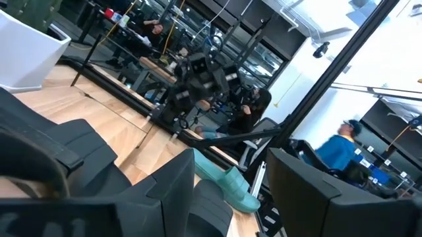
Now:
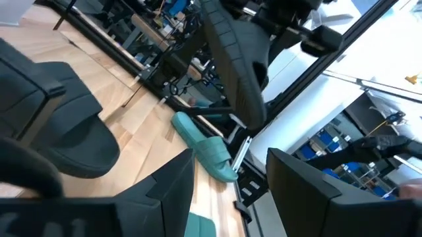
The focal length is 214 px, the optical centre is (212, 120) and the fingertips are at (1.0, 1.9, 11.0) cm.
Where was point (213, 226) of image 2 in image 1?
out of view
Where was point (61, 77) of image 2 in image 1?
[79, 134]
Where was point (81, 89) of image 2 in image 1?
[97, 142]
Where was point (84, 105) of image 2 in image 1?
[100, 156]
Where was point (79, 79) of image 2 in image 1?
[95, 132]
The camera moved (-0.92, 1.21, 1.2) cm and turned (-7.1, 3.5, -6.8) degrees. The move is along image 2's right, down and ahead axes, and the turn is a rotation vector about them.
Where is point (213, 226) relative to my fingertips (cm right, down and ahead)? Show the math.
Match in image 1: out of view, so can't triangulate
Depth by eye ≈ 30.3 cm
Right of the camera = (x − centre x) × depth ÷ focal length = (213 − 212) × 30.3 ÷ 214 = 0.1 cm
Down from the camera = (y − centre y) × depth ÷ focal length = (226 − 120) × 30.3 ÷ 214 = 15.0 cm
Offset = (right, down, depth) − fingertips = (0.1, 15.0, 30.3) − (1.0, 1.9, 11.0) = (-0.9, 13.1, 19.3) cm
Would the fingertips close on that exact spot? no
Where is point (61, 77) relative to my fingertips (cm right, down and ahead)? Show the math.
Match in image 1: (79, 134)
Lens distortion: small
Without the rotation = (79, 134) rotated by (7.1, -3.5, 6.8) degrees = (60, 90)
Parallax in y = 90 − 77 = 13 px
Pixels from centre = 90 − 120 = -30 px
Depth = (focal length × move down − pixels from centre × move ahead) ÷ parallax = (214 × 1.21 − (-30) × 1.2) ÷ 13 = (258.94 − (-36)) ÷ 13 = 294.94 ÷ 13 = 22.7 cm
Right of the camera ≈ -16.2 cm
Down from the camera ≈ -4.6 cm
Offset = (right, down, depth) − fingertips = (-16.2, -4.6, 22.7) − (1.0, 1.9, 11.0) = (-17.2, -6.5, 11.7) cm
Would the fingertips close on that exact spot? no
